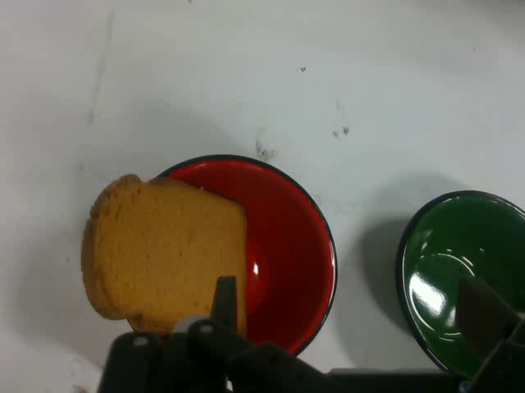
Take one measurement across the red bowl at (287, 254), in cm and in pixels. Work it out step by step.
Actual size ≈ 13.8 cm
Opposite edges: (219, 156), (317, 333)
Apparent size = √((317 − 219)² + (333 − 156)²) = 202 px
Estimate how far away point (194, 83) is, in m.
0.421
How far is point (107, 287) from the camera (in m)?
0.276
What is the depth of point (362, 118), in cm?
45.5
